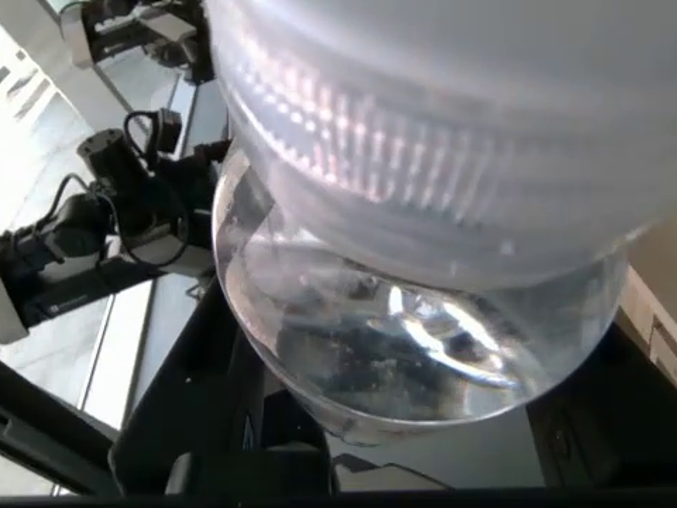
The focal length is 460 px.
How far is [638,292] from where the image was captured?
21.53 inches

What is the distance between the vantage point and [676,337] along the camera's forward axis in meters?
0.490

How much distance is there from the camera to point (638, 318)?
530 millimetres

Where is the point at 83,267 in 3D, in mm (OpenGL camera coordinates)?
(-337, -18, -607)

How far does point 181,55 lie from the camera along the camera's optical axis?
1162 millimetres

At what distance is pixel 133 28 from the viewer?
111.3 cm

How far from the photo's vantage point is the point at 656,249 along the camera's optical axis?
0.572 m

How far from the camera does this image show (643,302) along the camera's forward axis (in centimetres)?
53.4

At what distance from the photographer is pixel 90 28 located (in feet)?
3.635

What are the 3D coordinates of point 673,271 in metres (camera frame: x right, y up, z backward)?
(0.402, -0.021, -0.546)

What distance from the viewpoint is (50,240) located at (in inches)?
22.80
